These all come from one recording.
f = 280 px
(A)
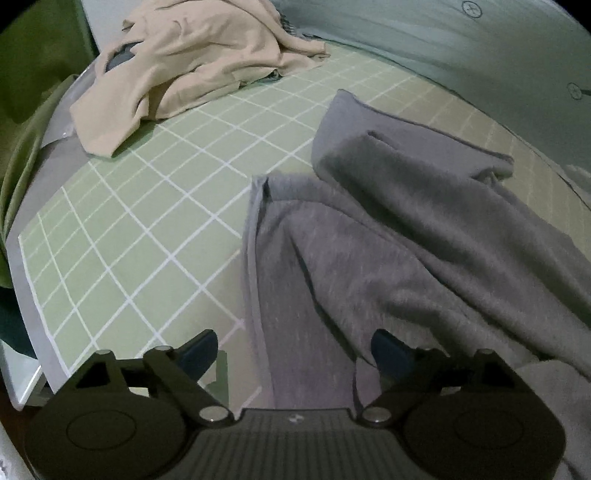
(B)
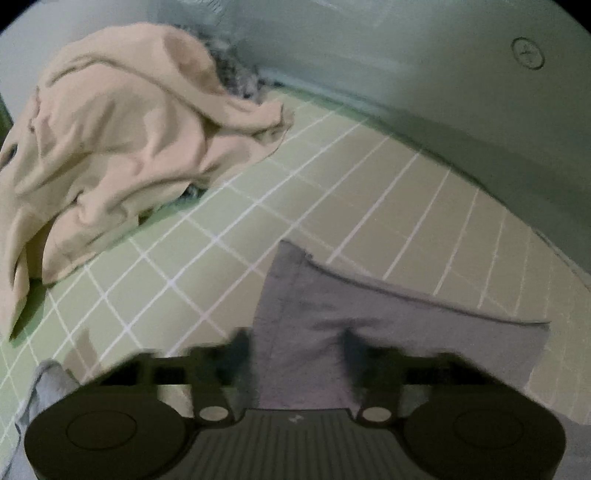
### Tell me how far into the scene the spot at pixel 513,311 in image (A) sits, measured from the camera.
I'd say 166mm.

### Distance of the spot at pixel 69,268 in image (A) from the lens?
The spot at pixel 69,268 in image (A) sits about 188mm away.

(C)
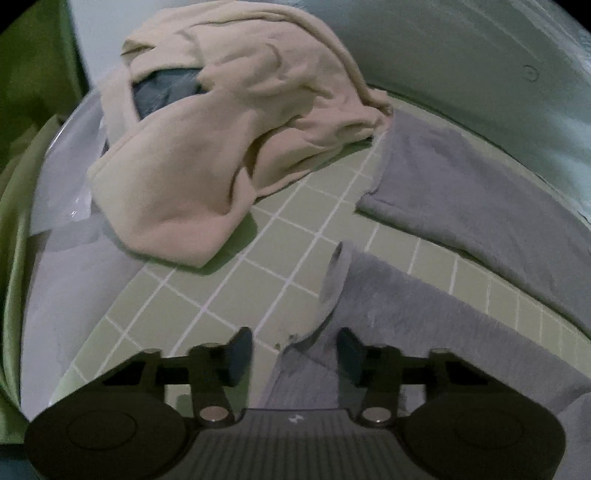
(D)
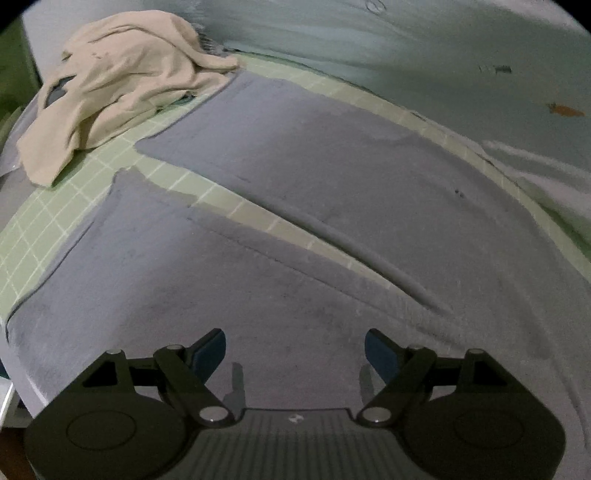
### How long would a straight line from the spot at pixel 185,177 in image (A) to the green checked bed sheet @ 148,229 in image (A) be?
Roughly 60mm.

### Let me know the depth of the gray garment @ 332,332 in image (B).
It's roughly 162mm from the lens.

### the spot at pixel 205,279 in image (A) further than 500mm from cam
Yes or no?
No.

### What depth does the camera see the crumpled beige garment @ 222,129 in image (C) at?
That's 174mm.

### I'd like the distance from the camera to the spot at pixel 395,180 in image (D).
Its depth is about 286mm.

